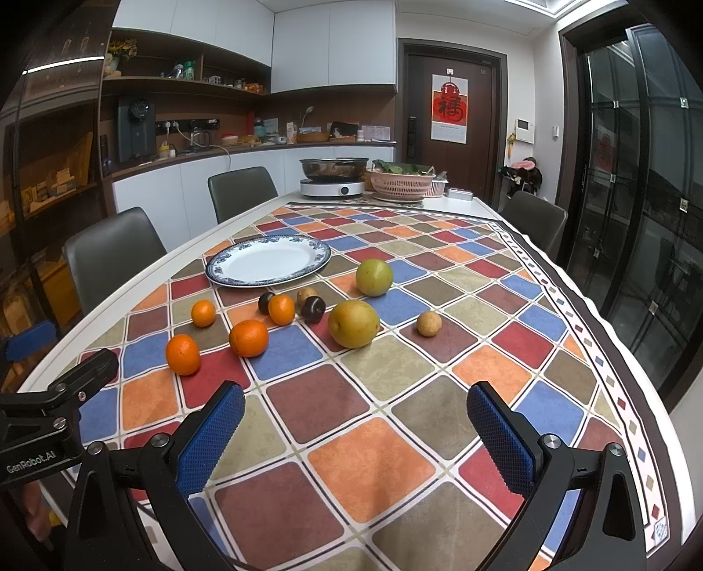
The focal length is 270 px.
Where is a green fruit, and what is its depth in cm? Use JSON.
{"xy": [352, 324], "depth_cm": 24.9}
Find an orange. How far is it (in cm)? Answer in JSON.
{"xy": [247, 336], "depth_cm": 24.1}
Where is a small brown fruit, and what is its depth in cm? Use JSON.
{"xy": [428, 324], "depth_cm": 27.9}
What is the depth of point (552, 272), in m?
0.452
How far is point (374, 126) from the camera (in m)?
1.932
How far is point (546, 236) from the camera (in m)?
0.628
